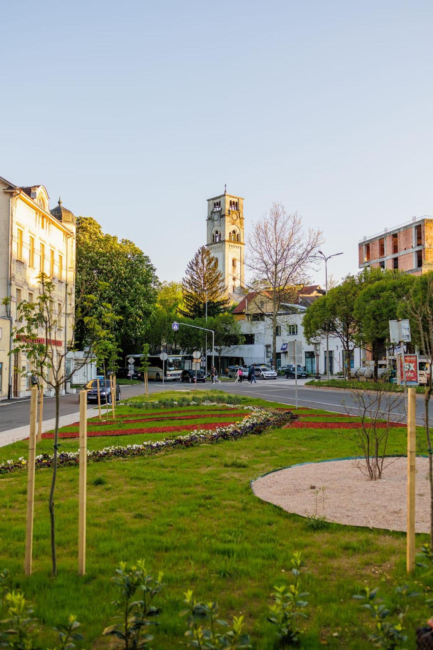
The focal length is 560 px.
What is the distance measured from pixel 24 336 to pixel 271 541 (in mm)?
4546

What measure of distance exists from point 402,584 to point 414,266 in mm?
65279

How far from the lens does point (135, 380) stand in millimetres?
65188

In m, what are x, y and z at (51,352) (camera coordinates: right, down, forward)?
(-1.77, 0.29, 5.96)

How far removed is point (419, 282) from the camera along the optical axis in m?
36.8

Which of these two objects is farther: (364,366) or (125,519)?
(364,366)

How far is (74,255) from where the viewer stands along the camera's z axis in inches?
1823

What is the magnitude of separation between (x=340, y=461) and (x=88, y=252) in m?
49.3

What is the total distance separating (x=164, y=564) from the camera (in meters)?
5.23

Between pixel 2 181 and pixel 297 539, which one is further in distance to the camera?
pixel 2 181

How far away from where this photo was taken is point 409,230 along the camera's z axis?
66.4m

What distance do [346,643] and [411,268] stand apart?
218ft

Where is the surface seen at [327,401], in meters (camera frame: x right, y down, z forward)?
(5.72, 3.95, 28.69)

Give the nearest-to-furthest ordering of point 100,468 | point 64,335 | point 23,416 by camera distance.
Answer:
point 100,468, point 23,416, point 64,335

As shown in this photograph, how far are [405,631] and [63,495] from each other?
5798mm

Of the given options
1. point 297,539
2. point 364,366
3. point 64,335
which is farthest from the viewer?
point 364,366

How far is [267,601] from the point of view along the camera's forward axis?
443 cm

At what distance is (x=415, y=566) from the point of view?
496 cm

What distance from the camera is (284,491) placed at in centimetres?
807

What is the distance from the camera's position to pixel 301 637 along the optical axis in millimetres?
3801

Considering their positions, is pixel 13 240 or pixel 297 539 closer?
pixel 297 539

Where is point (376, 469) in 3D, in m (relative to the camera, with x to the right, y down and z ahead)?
(2.55, 2.30, 8.86)

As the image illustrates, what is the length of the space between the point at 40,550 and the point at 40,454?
251 inches
